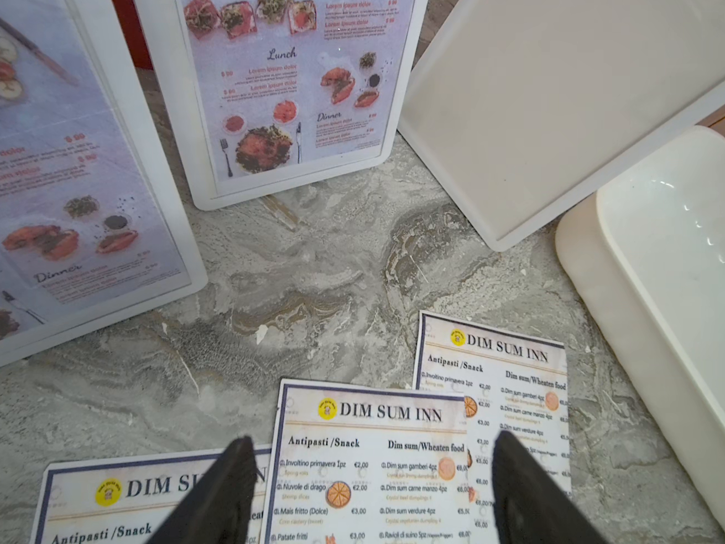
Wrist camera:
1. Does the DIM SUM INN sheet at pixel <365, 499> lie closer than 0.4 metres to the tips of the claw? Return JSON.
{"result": true}
